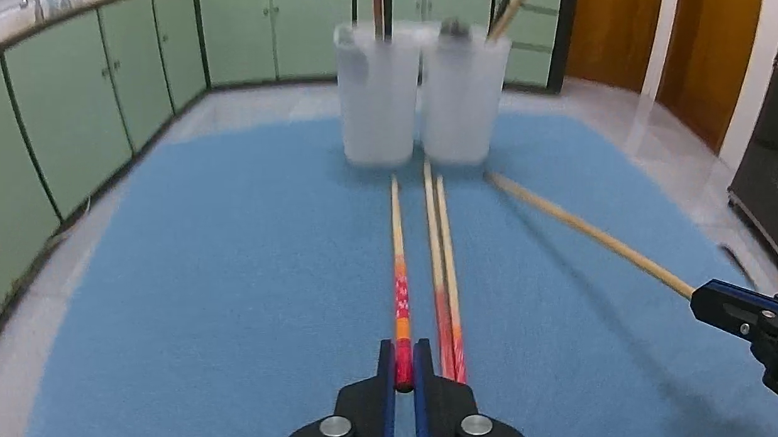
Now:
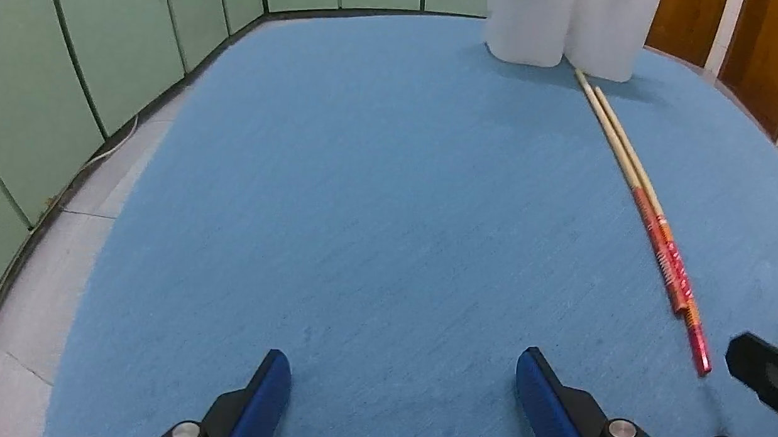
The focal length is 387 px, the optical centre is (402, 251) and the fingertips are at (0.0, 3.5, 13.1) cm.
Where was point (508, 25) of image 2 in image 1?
[352, 133]
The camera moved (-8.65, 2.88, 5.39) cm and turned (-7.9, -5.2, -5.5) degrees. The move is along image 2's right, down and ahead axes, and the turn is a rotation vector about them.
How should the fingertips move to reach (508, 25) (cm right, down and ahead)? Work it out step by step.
Match in image 1: (352, 133)
Lens distortion: too large to triangulate
Depth by eye ≈ 26.5 cm
Right of the camera ≈ 8.5 cm
Down from the camera ≈ -18.3 cm
From the fingertips = (right, down, depth) - fingertips = (8.5, -18.3, 26.5) - (0.0, 3.5, 13.1) = (8.5, -21.8, 13.4) cm
Would closing now pinch that exact spot? no
